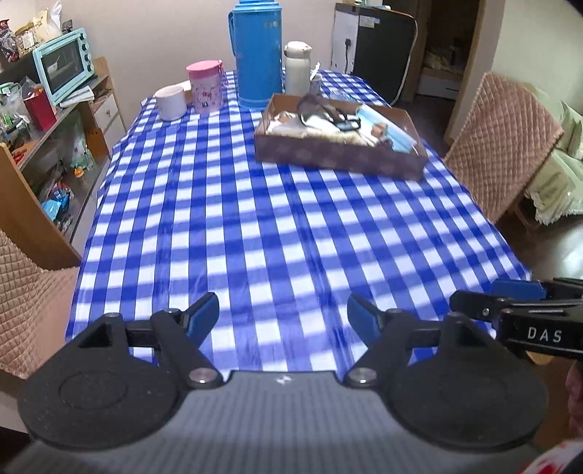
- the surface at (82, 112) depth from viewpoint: 90.6 cm
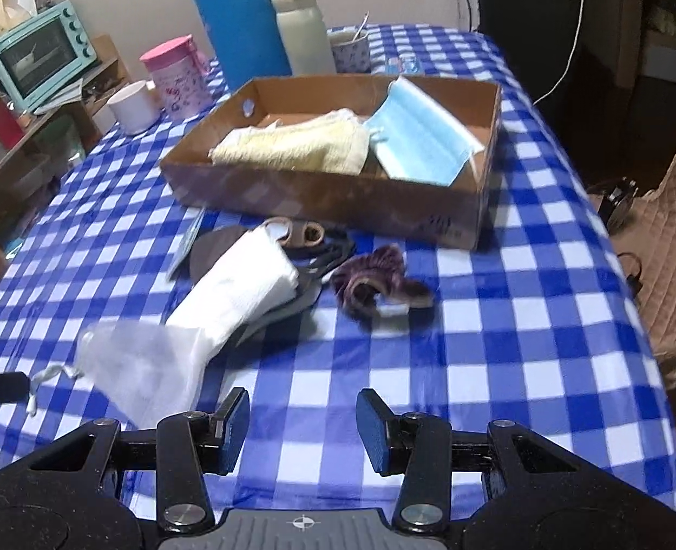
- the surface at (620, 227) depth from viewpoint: 71.5 cm
